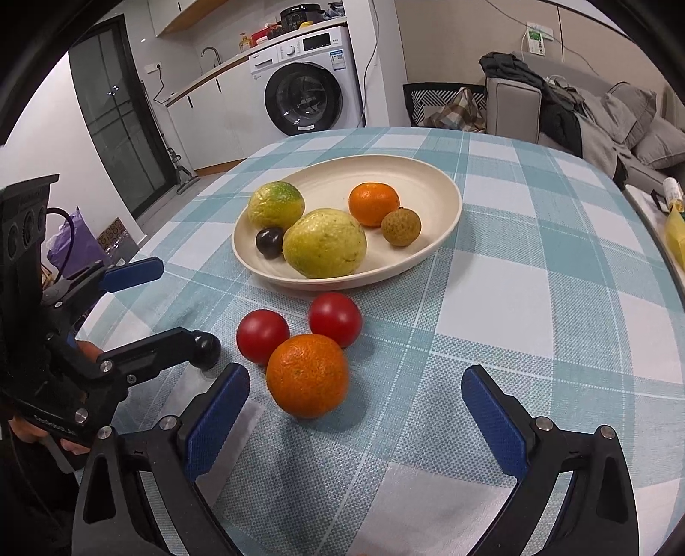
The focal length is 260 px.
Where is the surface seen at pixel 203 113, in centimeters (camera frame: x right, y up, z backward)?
(-117.2, 142.2, -141.2)

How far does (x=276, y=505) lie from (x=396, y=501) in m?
0.06

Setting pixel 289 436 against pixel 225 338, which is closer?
pixel 289 436

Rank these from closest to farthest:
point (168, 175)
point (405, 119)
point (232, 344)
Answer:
point (232, 344), point (405, 119), point (168, 175)

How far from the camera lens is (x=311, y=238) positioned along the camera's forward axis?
5.81 inches

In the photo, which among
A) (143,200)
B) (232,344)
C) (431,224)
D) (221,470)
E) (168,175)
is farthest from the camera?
(168,175)

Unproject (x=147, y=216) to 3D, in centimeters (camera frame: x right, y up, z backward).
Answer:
(-180.6, 69.8, -167.7)

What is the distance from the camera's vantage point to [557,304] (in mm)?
141

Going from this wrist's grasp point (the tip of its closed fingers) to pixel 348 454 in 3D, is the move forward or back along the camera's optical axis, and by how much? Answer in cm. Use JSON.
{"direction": "back", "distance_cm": 1.8}

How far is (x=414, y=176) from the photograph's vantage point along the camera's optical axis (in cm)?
24.4

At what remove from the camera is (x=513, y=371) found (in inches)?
4.80

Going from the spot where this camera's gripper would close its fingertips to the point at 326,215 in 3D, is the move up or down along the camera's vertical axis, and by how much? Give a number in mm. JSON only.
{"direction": "up", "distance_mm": 85}

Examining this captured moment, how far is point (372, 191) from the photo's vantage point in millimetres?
194

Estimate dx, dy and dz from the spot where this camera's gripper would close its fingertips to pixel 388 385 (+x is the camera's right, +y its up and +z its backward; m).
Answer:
(0.016, -0.010, -0.003)

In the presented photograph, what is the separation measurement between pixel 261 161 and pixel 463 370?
47.7cm

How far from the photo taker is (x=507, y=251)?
17.9cm

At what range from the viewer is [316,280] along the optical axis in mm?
150

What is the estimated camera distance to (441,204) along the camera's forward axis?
0.21 meters

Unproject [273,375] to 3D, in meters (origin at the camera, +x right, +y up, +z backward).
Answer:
(-0.037, -0.036, -0.112)

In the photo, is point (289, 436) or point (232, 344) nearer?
point (289, 436)

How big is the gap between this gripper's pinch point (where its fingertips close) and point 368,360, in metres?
0.02

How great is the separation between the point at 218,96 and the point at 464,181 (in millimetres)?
1958

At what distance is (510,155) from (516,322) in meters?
0.31

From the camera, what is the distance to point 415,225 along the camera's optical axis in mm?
179

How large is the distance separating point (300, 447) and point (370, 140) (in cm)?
44.0

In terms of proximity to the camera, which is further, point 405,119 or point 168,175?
point 168,175

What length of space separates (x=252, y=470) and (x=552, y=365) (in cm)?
17.7
